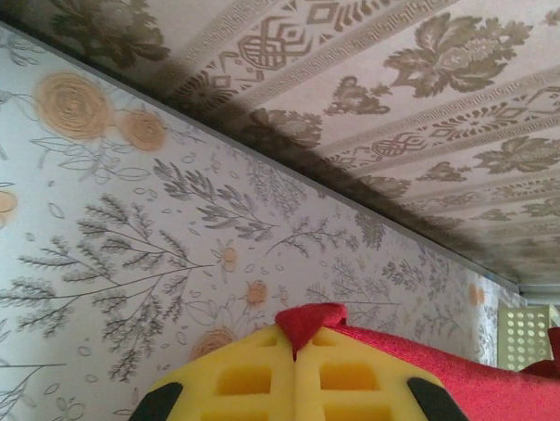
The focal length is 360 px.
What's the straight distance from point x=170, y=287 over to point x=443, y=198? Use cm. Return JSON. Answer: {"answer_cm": 30.2}
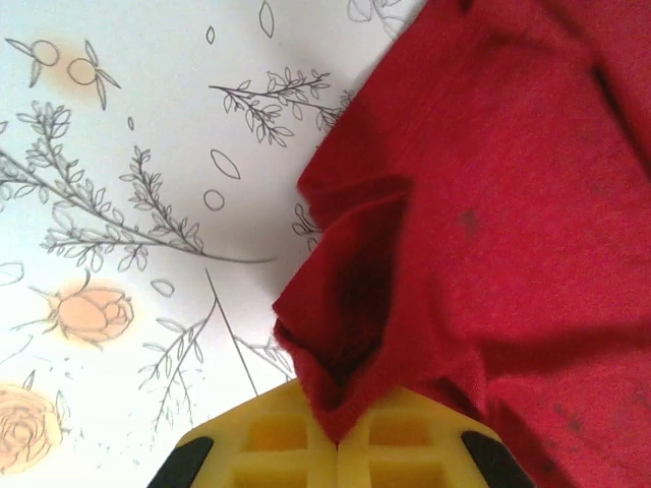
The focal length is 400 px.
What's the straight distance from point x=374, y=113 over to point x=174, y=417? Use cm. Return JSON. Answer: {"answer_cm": 11.7}
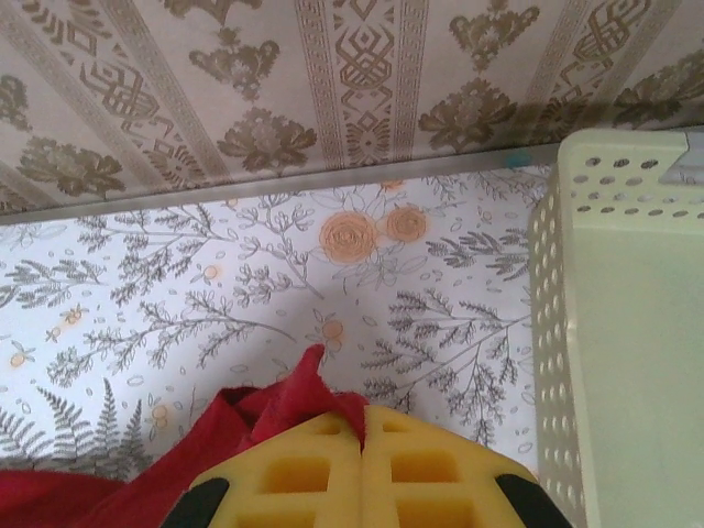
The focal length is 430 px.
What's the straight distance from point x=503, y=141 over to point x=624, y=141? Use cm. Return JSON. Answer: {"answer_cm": 11.9}
